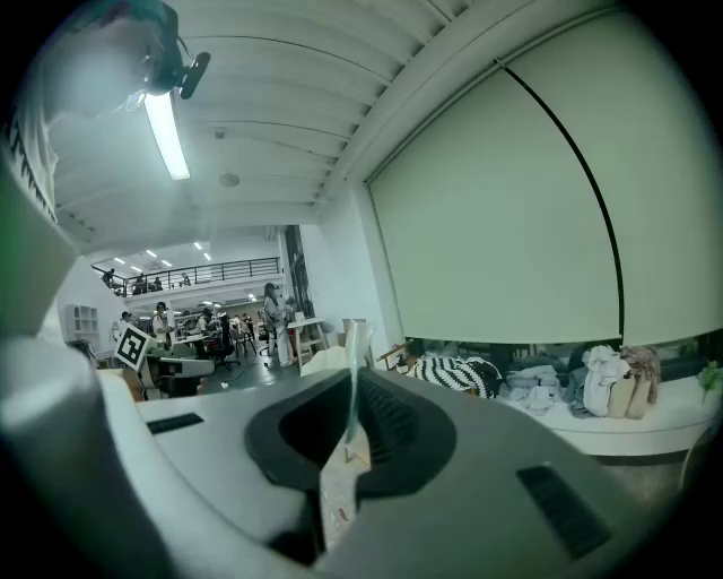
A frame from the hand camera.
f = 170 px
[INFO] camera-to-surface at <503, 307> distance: 93 cm
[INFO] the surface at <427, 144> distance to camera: 115 cm
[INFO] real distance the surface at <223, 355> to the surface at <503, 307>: 451 cm
